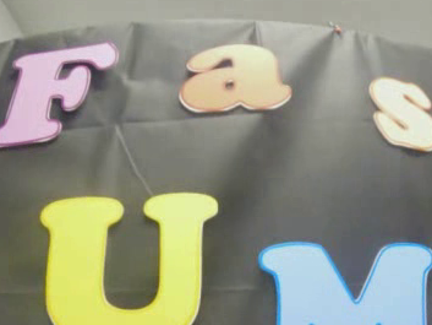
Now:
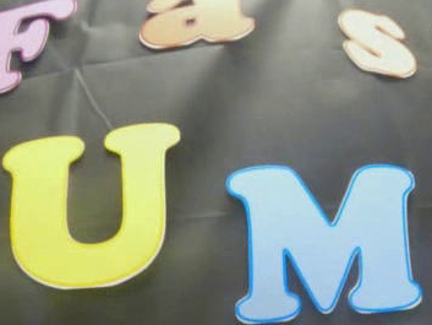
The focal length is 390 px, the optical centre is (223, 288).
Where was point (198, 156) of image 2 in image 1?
[233, 227]
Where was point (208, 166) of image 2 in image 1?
[242, 238]
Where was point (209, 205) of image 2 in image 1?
[242, 278]
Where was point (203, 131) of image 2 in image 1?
[238, 202]
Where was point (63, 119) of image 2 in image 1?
[101, 177]
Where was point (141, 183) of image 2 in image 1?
[178, 254]
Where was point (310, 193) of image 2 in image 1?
[337, 270]
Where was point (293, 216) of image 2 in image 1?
[320, 293]
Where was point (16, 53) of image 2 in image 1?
[57, 100]
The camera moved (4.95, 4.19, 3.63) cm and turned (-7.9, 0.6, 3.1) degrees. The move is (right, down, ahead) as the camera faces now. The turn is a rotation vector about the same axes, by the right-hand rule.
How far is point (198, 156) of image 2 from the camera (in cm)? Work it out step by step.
Match in image 1: (233, 227)
Lens distortion: too large to triangulate
Estimated depth ≈ 68.5 cm
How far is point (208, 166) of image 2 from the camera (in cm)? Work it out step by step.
Match in image 1: (242, 238)
Lens distortion: too large to triangulate
Estimated depth ≈ 68.5 cm
